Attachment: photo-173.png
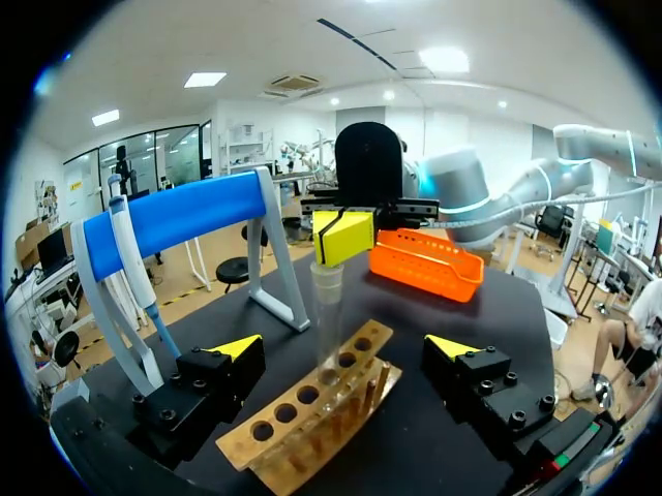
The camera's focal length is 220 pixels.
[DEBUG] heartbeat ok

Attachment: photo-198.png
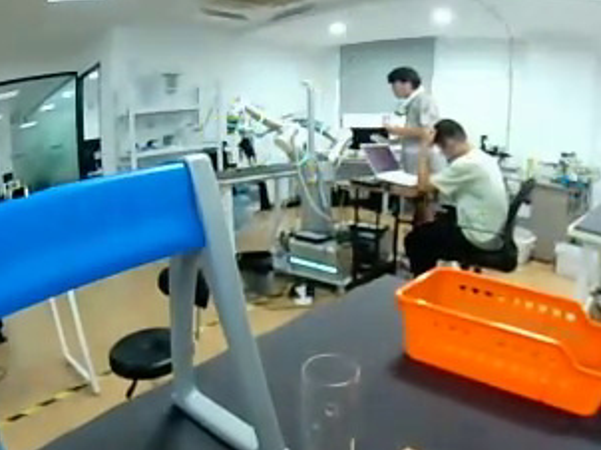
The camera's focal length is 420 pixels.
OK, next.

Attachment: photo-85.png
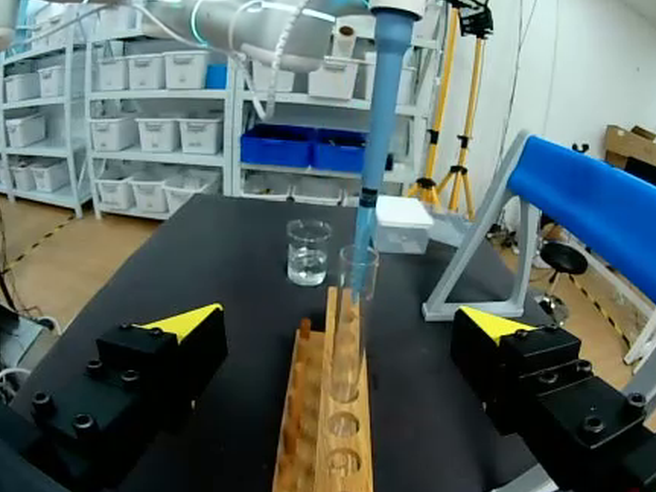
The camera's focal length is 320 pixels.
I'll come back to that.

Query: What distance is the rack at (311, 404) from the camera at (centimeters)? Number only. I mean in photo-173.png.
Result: 17
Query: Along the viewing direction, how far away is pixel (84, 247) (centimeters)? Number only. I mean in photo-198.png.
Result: 26
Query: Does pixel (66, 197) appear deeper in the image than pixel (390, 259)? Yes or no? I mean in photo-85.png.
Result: Yes
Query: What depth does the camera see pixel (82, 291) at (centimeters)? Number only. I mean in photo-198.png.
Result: 311
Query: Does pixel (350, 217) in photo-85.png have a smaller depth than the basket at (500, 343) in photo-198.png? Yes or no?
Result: No
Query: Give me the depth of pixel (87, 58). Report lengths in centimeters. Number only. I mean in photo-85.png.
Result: 148
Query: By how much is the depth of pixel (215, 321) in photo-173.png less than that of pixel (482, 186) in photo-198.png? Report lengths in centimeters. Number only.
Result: 179
